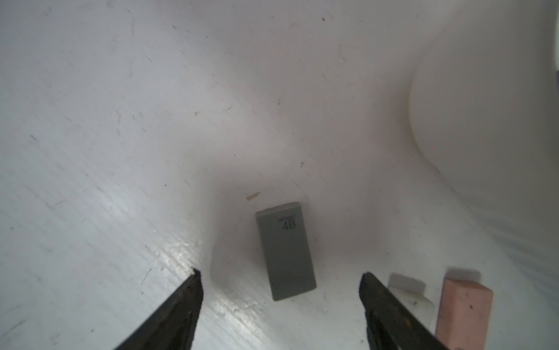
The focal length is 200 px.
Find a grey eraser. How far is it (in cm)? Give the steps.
Location: (280, 222)
Opposite edges: (277, 206), (295, 294)
Size in pixels = √((295 − 277)² + (294 − 206)²) = 90 px
True size ≈ 4.6 cm
Depth = focal length × true size ÷ size in pixels = 200 × 4.6 ÷ 90 = 10.2 cm
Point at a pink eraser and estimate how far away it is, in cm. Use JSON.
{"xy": [466, 299], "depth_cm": 11.5}
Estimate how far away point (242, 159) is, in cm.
10.7
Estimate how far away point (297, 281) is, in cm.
10.5
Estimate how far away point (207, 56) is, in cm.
10.3
